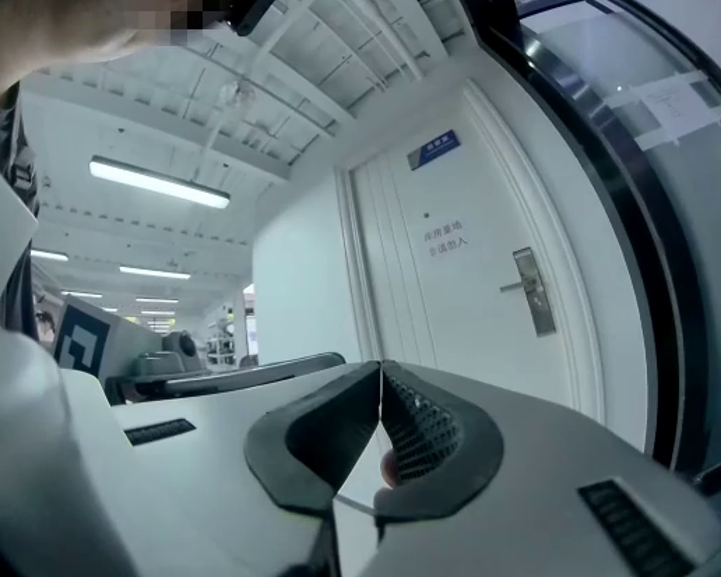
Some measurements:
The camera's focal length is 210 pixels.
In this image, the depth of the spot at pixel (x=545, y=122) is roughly 21.1 inches.
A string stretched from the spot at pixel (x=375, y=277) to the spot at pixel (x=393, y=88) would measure 53.7 inches.
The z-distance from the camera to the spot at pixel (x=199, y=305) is 115.5 inches.
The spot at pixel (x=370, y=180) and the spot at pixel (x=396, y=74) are 38.1 inches apart.
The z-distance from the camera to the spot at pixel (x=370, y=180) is 45.6 inches.
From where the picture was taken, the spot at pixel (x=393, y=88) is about 43.1 inches away.
